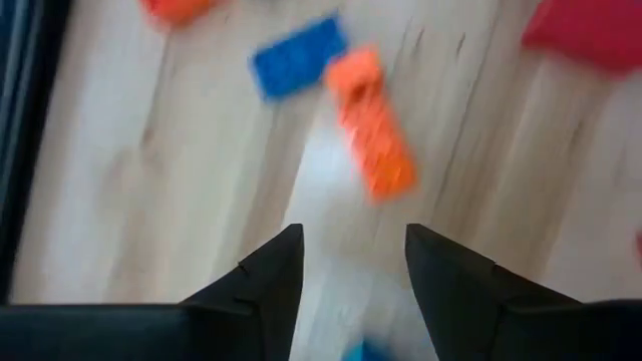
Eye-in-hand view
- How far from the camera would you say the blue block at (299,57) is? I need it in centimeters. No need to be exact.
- 21 centimeters or so.
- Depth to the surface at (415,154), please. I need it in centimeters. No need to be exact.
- That's 22 centimeters.
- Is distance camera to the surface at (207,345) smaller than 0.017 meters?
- no
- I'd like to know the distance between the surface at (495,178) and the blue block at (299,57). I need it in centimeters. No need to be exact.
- The distance is about 15 centimeters.
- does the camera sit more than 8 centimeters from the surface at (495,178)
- yes
